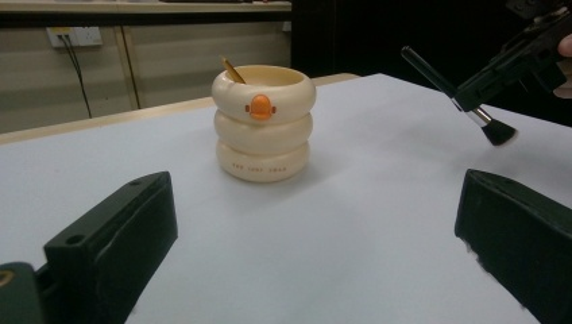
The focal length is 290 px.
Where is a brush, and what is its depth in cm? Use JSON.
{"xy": [432, 74], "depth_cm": 30.8}
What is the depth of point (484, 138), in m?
0.423
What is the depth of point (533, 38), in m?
0.282
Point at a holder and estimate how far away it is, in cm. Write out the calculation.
Pixel: (263, 123)
Opposite edges: (214, 119), (312, 128)
Size in the image = sqrt((312 - 214)**2 + (128 - 119)**2) = 98 px
Real size ~ 9.7 cm
Depth = focal length * real size / size in the image = 290 * 9.7 / 98 = 28.7 cm
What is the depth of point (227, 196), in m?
0.280
